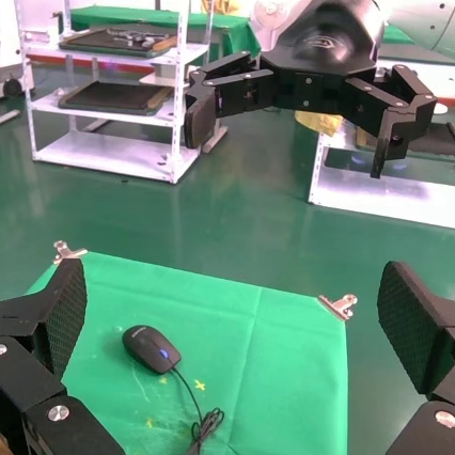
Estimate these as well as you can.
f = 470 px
> What would a ruler say the mouse is, lengthwise? Give it in centimeters. Number only.
9.3
> Teleop here, how wide is the mouse so I can set the jaws? Give it in centimeters. Number only.
5.3
